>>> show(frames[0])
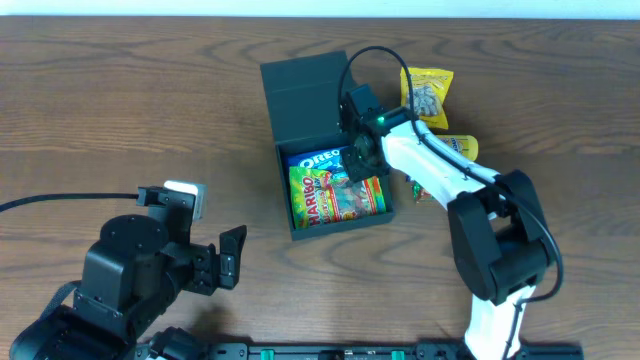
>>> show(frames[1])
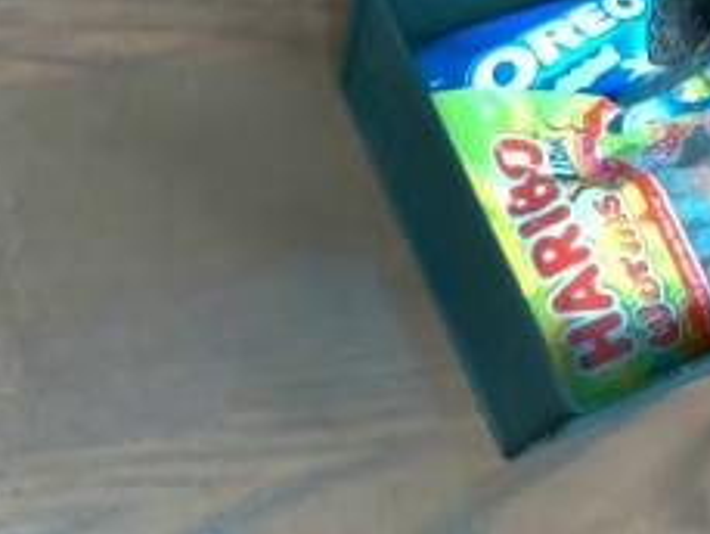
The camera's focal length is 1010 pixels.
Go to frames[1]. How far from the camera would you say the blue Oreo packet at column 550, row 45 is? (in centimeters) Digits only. 42.4
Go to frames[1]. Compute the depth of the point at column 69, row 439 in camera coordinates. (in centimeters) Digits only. 38.5
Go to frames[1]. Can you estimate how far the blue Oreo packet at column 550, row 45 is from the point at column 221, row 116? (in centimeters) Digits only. 14.3
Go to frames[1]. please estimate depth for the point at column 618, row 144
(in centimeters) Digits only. 42.1
